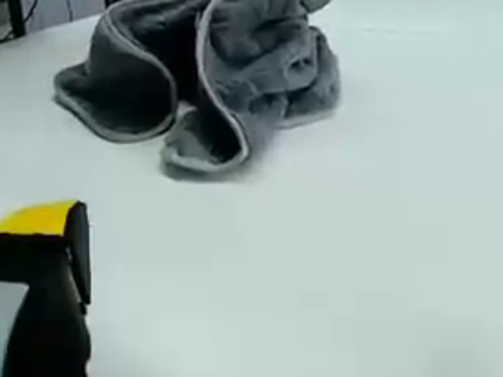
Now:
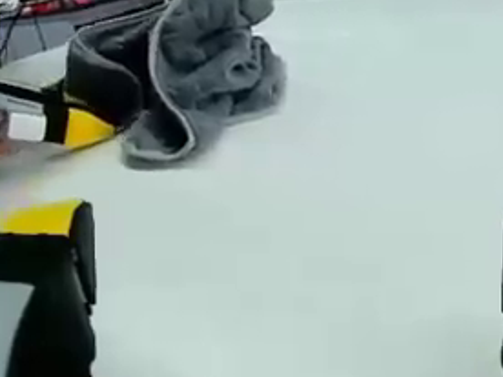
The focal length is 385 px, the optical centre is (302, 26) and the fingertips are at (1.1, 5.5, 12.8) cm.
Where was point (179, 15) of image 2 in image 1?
[233, 1]
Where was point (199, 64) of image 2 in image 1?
[253, 59]
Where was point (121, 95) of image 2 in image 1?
[156, 90]
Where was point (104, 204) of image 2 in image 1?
[134, 213]
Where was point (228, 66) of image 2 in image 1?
[286, 62]
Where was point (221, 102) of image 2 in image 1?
[275, 103]
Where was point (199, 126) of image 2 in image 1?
[252, 131]
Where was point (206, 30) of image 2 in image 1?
[263, 19]
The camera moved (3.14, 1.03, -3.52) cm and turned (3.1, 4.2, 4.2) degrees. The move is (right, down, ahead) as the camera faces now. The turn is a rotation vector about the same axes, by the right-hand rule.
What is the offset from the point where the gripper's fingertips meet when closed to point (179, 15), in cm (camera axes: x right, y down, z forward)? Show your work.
Match in image 1: (233, 1)
Lens distortion: too large to triangulate
Estimated depth ~ 31.6 cm
Right of the camera ~ -10.4 cm
Down from the camera ~ -0.9 cm
Offset = (right, down, depth) - fingertips = (-10.4, -0.9, 31.6) - (1.1, 5.5, 12.8) = (-11.5, -6.4, 18.8) cm
Would closing now pinch that exact spot? no
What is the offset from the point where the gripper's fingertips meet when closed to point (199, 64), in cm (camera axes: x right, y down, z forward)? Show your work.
Match in image 1: (253, 59)
Lens distortion: too large to triangulate
Estimated depth ~ 31.4 cm
Right of the camera ~ -8.6 cm
Down from the camera ~ 3.2 cm
Offset = (right, down, depth) - fingertips = (-8.6, 3.2, 31.4) - (1.1, 5.5, 12.8) = (-9.7, -2.3, 18.6) cm
Would closing now pinch that exact spot? no
